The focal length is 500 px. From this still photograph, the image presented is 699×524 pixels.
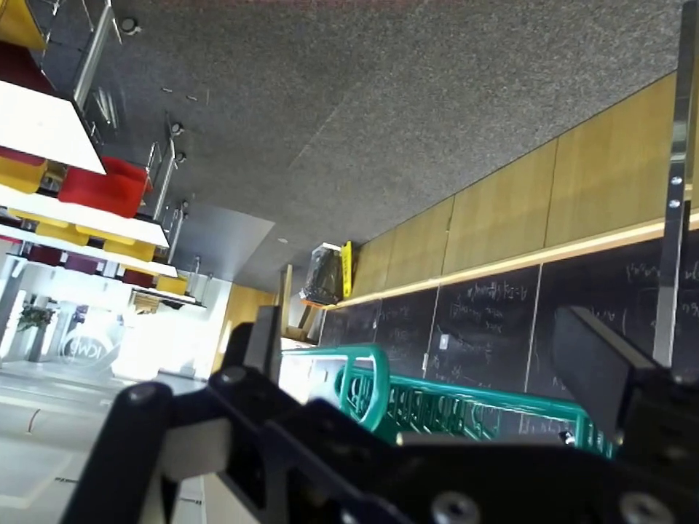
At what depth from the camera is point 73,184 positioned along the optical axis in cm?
288.9

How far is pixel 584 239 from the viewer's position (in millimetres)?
2161

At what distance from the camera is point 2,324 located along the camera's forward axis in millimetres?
6901

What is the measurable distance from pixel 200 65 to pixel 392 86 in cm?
100.3

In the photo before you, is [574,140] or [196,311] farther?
[196,311]

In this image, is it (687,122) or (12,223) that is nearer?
(687,122)

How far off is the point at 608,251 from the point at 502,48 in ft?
3.022

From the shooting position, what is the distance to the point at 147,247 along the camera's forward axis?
4469 millimetres

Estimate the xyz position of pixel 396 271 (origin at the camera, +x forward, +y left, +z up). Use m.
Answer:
(4.236, -0.390, -0.077)

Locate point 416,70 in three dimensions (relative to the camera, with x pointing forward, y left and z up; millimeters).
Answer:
(2292, -300, 873)

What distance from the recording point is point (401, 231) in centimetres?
437.7

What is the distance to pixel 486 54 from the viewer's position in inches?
83.34

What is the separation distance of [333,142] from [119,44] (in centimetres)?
131.0

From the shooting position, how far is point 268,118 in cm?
298.8

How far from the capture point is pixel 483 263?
2.908m

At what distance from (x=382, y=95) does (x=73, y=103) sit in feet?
4.802

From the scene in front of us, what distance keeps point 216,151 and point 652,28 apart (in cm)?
268.3

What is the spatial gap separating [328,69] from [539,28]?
0.946 m

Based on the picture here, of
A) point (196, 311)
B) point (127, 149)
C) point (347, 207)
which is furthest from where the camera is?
point (196, 311)

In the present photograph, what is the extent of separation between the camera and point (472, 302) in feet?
9.613

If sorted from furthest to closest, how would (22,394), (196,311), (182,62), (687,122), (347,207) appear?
(196,311), (22,394), (347,207), (182,62), (687,122)

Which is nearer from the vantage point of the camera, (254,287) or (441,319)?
(441,319)

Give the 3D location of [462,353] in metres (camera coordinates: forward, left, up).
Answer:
(2.888, -0.640, -0.520)
